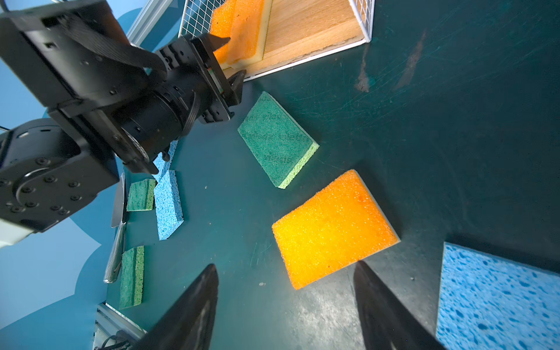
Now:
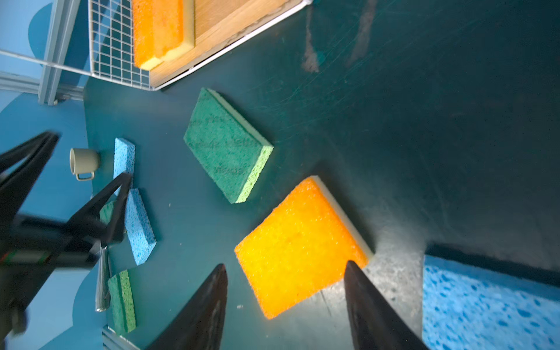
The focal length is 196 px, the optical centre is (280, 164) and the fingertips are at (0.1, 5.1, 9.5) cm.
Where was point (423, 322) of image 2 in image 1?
[441, 292]
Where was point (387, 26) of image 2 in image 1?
[429, 66]
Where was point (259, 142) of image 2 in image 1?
[310, 138]
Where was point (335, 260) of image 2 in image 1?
[368, 238]
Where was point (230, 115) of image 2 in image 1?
[286, 115]
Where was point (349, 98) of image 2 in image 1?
[392, 114]
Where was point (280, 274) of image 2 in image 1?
[314, 249]
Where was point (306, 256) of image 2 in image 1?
[342, 233]
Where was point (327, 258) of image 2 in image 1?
[361, 236]
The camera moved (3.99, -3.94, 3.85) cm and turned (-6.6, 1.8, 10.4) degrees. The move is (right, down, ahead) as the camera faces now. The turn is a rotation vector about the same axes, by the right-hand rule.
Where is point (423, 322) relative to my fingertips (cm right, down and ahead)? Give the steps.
In image 1: (441, 292)
Lens distortion: small
Corrected for the turn = (441, 292) rotated by (6.6, -1.8, -10.4) degrees = (439, 232)
Shift in y = 232 − 322 = -90 px
Pixels from centre = 232 − 164 = 68 px
Depth = (focal length × move down − pixels from centre × move ahead) / shift = (196 × (-3.94) − 68 × 3.85) / (-90) = (-772.24 − 261.8) / (-90) = -1034.04 / (-90) = 11.5 cm
Right of the camera ≈ 8.4 cm
Down from the camera ≈ 8.7 cm
From the fingertips = (right, down, depth) − fingertips = (8.4, 8.7, 11.5) − (0.1, 5.1, 9.5) = (8.3, 3.6, 2.0) cm
Would the fingertips close on that exact spot? no
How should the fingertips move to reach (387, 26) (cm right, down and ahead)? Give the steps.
In image 1: (429, 66)
Lens distortion: small, but non-square pixels can throw off triangulation
Depth ≈ 13.6 cm
Right of the camera ≈ 7.4 cm
Down from the camera ≈ -8.9 cm
From the fingertips = (right, down, depth) − fingertips = (7.4, -8.9, 13.6) − (0.1, 5.1, 9.5) = (7.3, -14.0, 4.1) cm
Would the fingertips close on that exact spot? no
